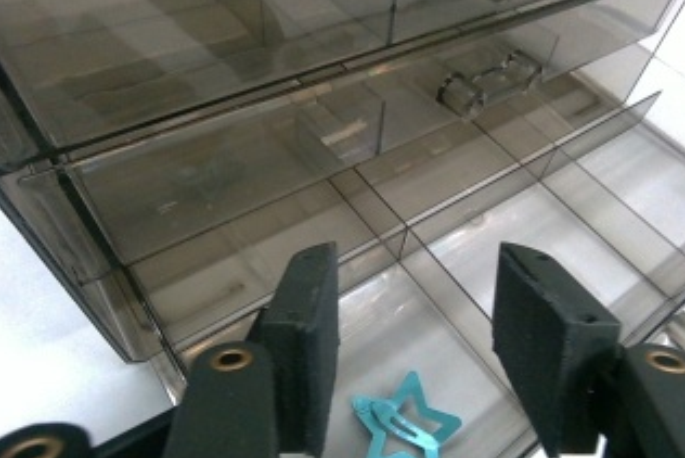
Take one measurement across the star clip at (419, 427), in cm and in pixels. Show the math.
Physical span ≈ 2.6 cm
Edges: (358, 417), (454, 433)
Span in the image = √((454 − 358)² + (433 − 417)²) = 97 px
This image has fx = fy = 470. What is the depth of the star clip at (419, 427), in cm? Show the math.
Distance = focal length × physical span ÷ span in the image = 470 × 2.6 ÷ 97 = 12.6 cm
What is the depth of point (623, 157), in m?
0.201
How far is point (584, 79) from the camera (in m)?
0.229
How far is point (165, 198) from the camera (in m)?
0.097
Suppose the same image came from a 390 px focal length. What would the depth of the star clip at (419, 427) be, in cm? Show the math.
Distance = focal length × physical span ÷ span in the image = 390 × 2.6 ÷ 97 = 10.5 cm
